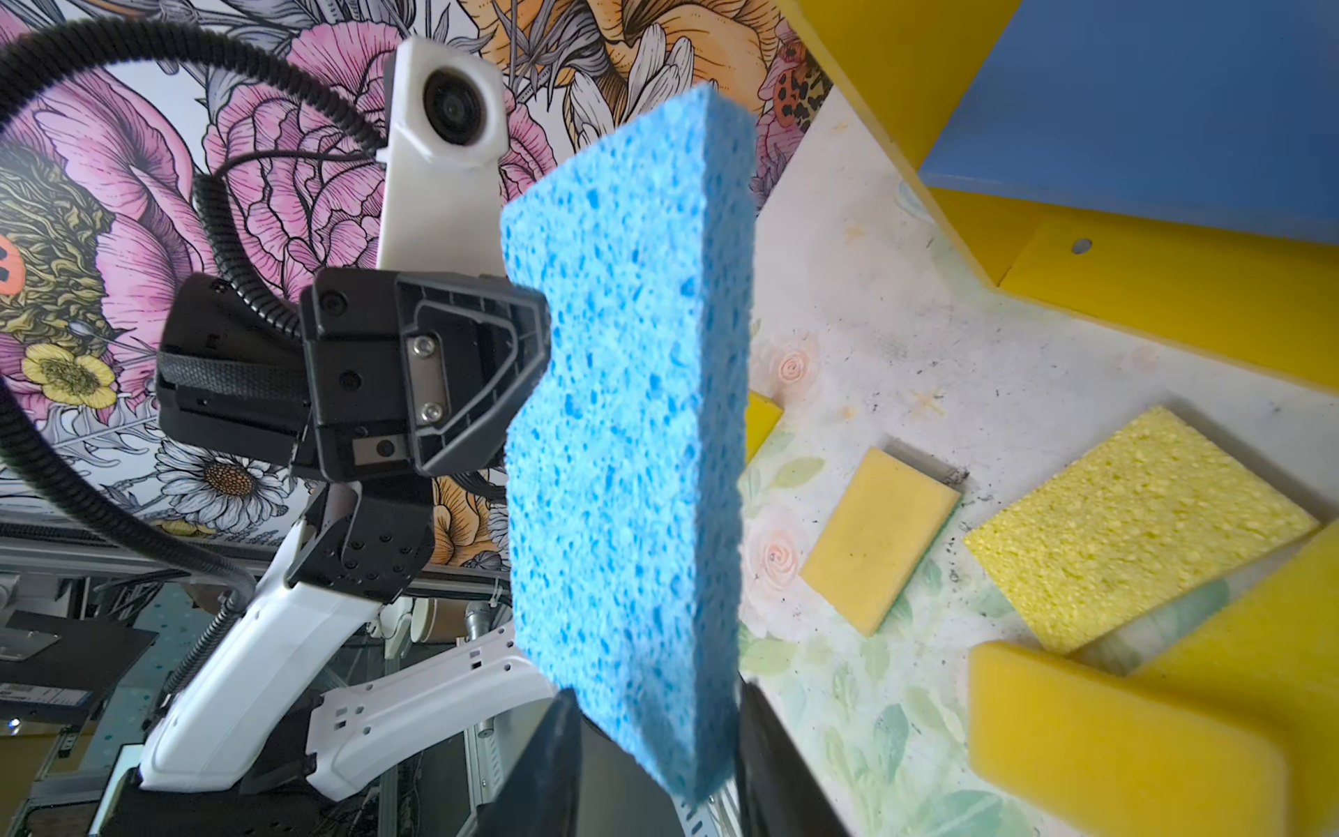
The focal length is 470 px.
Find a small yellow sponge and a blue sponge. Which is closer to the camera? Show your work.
Small yellow sponge: at (1155, 515), depth ≈ 24.4 cm
Blue sponge: at (630, 234), depth ≈ 8.9 cm
Comparison: 8.9 < 24.4
Closer to the camera: blue sponge
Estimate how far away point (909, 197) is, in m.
0.416
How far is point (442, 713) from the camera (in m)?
0.366
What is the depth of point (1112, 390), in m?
0.281
